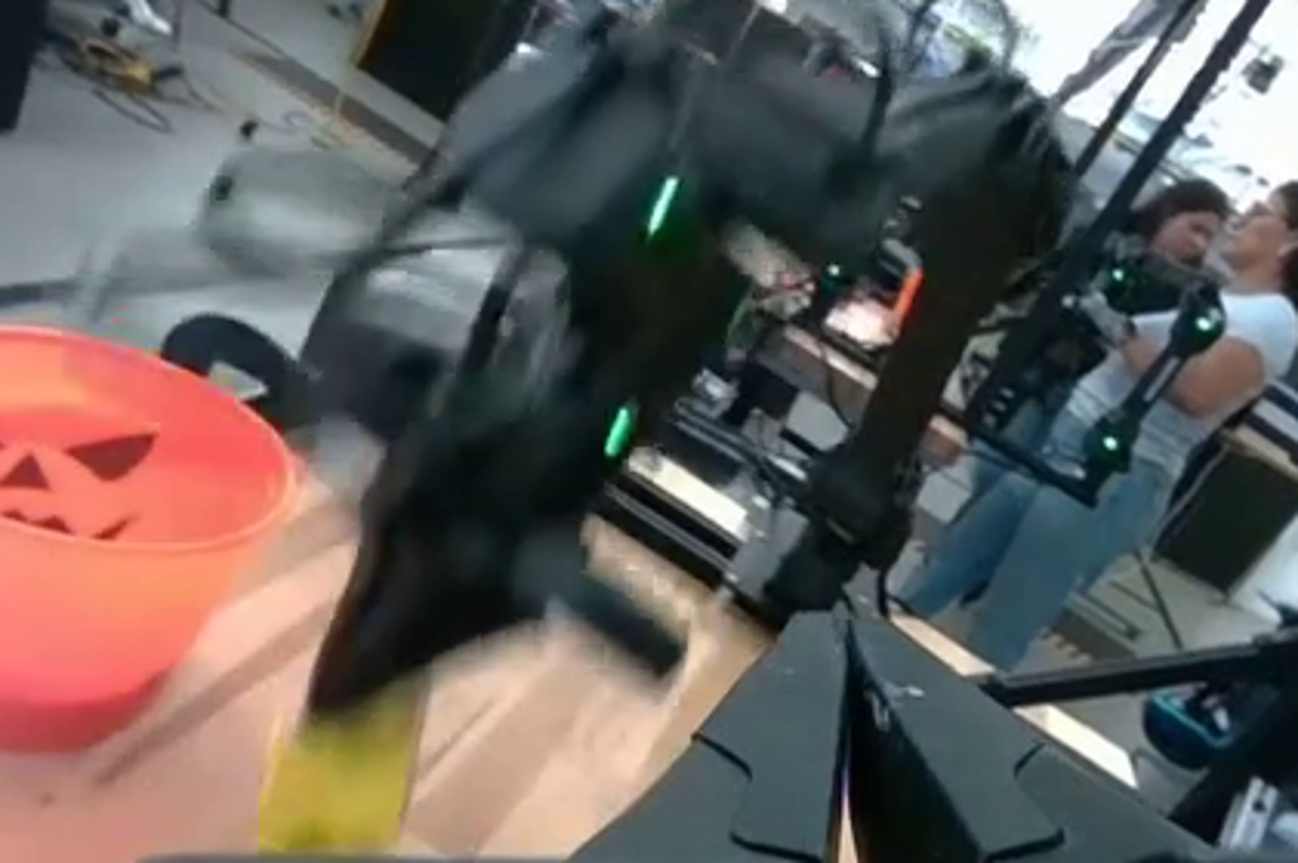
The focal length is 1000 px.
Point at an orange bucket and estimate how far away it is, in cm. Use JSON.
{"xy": [69, 479], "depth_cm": 44.7}
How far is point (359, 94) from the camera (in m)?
4.865
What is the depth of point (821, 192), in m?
0.327
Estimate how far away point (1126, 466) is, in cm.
188.2
